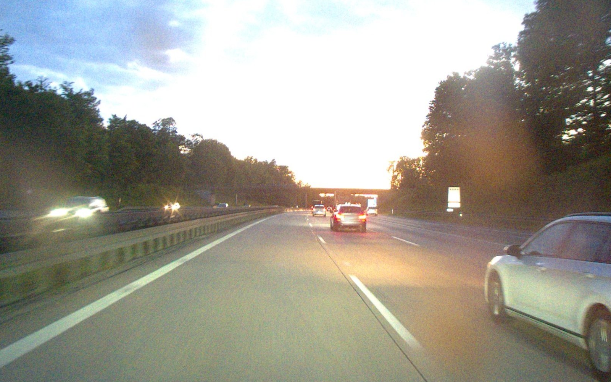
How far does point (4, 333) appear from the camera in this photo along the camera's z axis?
679 centimetres

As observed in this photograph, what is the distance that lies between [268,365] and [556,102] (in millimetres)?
58069

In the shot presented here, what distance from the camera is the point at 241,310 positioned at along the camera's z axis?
28.2 feet

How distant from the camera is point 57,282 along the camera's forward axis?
11235 mm

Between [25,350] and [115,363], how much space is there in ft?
3.63

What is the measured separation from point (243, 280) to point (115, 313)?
3.98 metres

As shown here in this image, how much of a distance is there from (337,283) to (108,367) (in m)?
6.57

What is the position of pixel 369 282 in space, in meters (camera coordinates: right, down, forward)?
(1.24, 1.68, 11.97)

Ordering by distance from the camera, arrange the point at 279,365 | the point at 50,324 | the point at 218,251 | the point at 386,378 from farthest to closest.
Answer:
the point at 218,251 > the point at 50,324 > the point at 279,365 > the point at 386,378

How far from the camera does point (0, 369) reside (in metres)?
5.39

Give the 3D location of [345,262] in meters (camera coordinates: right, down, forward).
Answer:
(1.03, 1.74, 15.79)

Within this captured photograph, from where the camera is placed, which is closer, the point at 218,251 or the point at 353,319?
the point at 353,319

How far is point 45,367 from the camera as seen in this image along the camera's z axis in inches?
215

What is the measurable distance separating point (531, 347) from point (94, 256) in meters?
9.48

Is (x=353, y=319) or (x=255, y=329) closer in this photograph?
(x=255, y=329)

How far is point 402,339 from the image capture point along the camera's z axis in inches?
271

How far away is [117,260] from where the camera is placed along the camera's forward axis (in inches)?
578

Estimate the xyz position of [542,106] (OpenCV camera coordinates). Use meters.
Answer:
(23.40, -7.96, 61.60)

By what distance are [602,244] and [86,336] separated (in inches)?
214

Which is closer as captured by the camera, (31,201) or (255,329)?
(255,329)

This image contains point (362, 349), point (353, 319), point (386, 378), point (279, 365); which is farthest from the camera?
point (353, 319)

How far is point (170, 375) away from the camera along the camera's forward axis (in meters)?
5.36

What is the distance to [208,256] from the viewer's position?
16880 millimetres
